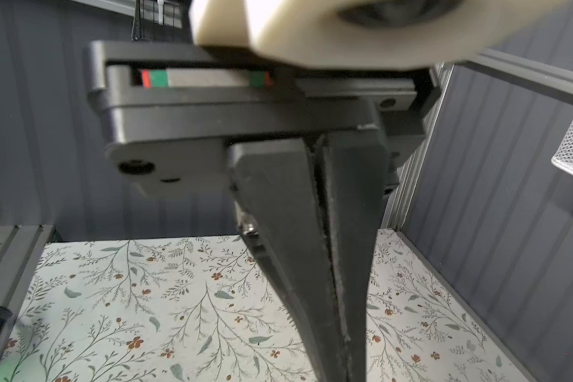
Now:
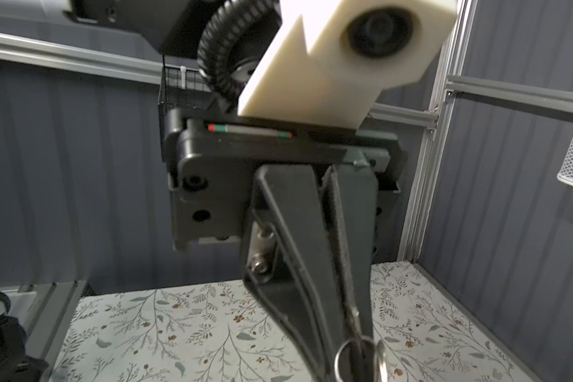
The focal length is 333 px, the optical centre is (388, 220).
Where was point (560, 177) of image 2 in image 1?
[554, 161]
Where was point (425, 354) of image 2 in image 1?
[403, 322]
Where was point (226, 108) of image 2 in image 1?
moved
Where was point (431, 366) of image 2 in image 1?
[408, 334]
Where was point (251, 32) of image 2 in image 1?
moved
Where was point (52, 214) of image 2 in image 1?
[11, 151]
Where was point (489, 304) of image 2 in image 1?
[469, 277]
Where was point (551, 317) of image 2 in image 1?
[527, 295]
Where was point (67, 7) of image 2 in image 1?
moved
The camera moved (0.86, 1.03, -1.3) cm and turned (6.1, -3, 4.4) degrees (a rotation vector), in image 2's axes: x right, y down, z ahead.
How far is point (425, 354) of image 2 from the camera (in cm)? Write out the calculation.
Match in image 1: (403, 322)
Lens distortion: small, but non-square pixels can throw off triangulation
Depth by eye ≈ 62.5 cm
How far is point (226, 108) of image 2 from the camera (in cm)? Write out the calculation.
Match in image 1: it moved, so can't triangulate
Depth by eye ≈ 15.1 cm
